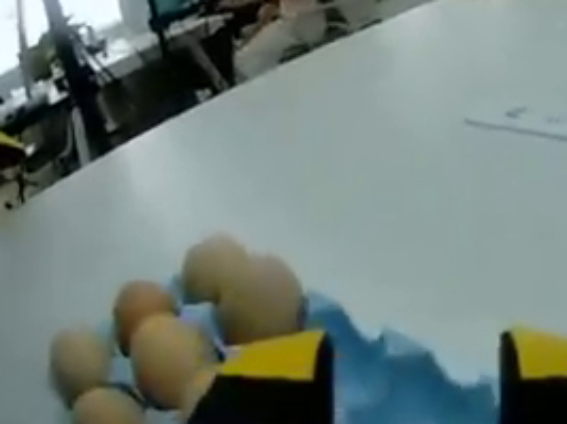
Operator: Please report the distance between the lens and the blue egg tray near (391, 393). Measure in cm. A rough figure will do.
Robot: 16 cm
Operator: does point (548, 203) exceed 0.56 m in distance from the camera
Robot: no
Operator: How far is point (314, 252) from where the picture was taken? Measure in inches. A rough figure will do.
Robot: 11 in
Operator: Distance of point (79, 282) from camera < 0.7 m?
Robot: yes
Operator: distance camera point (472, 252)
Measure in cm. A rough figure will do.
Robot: 24 cm
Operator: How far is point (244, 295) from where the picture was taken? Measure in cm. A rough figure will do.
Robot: 20 cm
